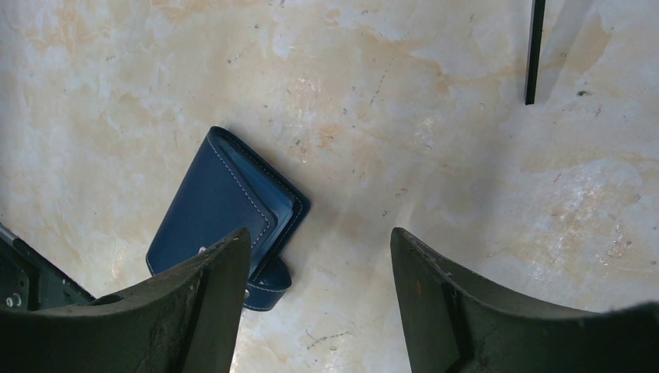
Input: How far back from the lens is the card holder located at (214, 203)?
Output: Its depth is about 18.4 cm.
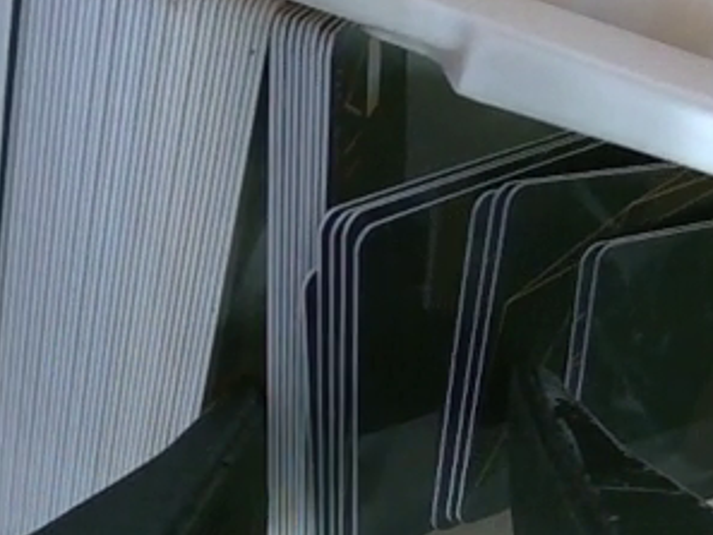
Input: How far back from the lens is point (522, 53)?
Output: Its depth is about 11.0 cm.
